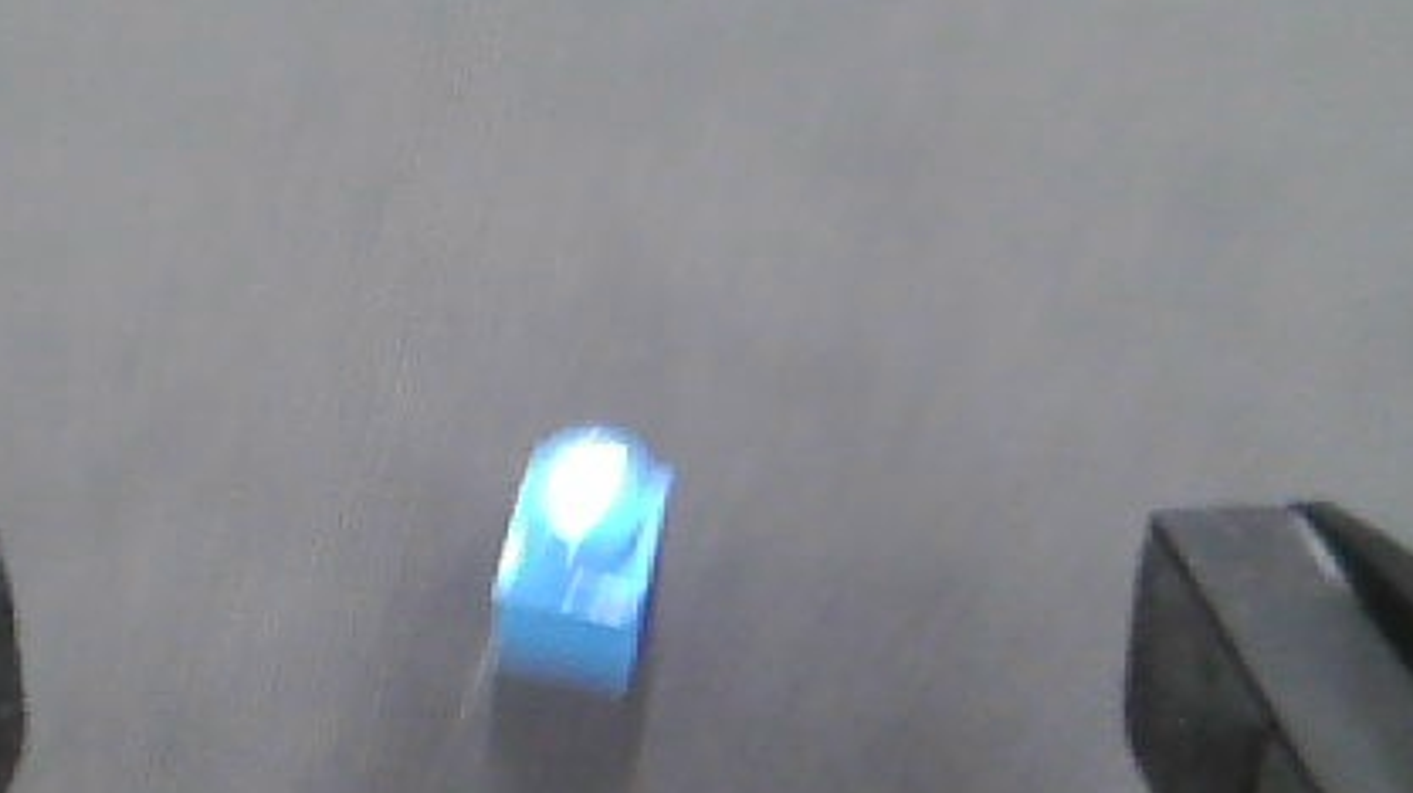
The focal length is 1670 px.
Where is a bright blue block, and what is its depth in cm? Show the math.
Pixel: (581, 550)
Edges: (505, 542), (655, 569)
Span in pixels = √((655 − 505)² + (569 − 542)²) = 152 px
Actual span ≈ 3.3 cm
Distance = focal length × actual span / span in pixels = 1670 × 3.3 / 152 = 36.3 cm
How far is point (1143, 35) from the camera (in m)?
0.528
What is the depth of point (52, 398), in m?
0.425
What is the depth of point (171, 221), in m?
0.464
